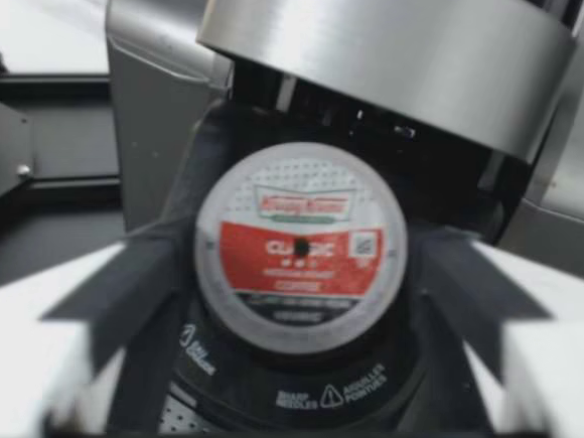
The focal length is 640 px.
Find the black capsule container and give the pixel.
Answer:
(315, 389)

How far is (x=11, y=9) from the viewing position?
2.544ft

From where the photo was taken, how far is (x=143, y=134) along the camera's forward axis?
27.5 cm

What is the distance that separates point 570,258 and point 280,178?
16.2 cm

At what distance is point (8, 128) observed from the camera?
58.2 centimetres

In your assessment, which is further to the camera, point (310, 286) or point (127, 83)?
point (127, 83)

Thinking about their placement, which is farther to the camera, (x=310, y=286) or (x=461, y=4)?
(x=461, y=4)

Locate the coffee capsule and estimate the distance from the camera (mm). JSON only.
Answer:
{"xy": [300, 247], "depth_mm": 117}

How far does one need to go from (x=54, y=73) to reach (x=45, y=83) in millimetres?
19

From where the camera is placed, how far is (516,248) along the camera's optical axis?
24.3 cm

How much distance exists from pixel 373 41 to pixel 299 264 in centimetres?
5.6

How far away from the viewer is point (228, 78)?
0.238 m

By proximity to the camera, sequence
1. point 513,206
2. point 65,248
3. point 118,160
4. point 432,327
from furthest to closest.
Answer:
point 65,248
point 118,160
point 513,206
point 432,327

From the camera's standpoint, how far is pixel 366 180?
0.118 meters

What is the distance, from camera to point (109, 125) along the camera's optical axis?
65.0 cm

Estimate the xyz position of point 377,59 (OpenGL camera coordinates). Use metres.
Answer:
(0.019, 0.035, -0.142)

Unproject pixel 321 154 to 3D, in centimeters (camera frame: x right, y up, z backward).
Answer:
(0.5, 1.2, -11.8)

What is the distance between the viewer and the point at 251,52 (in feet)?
0.494

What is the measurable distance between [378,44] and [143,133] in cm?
15.7
